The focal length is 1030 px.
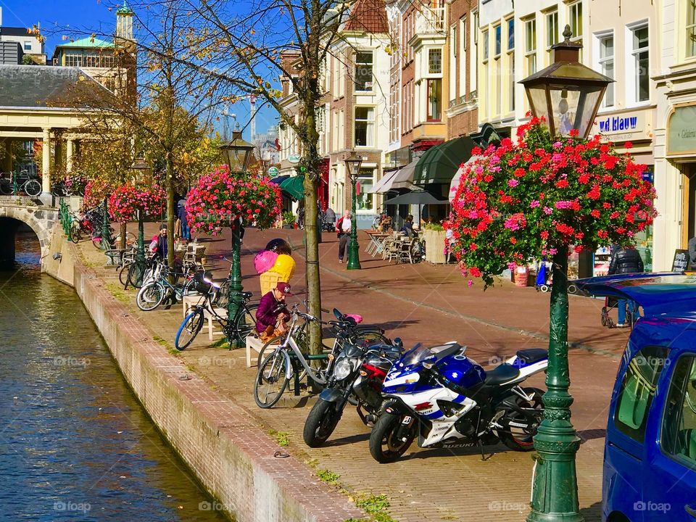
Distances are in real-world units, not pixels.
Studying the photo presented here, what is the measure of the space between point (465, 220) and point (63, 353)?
49.5 feet

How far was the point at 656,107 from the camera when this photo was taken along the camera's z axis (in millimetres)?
19906

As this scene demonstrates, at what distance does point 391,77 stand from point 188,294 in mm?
30659

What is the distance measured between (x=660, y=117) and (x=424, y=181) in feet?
39.3

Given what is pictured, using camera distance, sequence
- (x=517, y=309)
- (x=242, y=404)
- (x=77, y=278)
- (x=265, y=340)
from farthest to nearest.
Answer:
(x=77, y=278), (x=517, y=309), (x=265, y=340), (x=242, y=404)

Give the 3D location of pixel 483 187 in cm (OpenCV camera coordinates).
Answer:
(85, -46, 645)

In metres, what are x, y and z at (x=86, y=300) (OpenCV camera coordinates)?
(-6.88, 1.04, 27.03)

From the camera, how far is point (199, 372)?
41.5ft

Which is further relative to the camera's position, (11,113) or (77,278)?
(11,113)

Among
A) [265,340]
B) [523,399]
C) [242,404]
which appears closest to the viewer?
[523,399]

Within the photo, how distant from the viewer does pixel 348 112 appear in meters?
57.0

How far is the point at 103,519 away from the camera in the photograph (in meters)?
9.70

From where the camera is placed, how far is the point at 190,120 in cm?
1577

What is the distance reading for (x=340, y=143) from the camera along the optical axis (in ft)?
191

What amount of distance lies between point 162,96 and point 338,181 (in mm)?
35890

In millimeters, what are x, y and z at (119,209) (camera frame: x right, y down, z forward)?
(-6589, -1498, 29672)

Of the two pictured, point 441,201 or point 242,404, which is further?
point 441,201

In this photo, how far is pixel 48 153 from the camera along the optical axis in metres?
53.4

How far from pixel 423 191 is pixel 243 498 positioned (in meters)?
26.5

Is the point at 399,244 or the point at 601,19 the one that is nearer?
the point at 601,19

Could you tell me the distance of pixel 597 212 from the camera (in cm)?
623

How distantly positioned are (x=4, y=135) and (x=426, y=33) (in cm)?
2973

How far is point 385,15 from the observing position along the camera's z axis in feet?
43.4
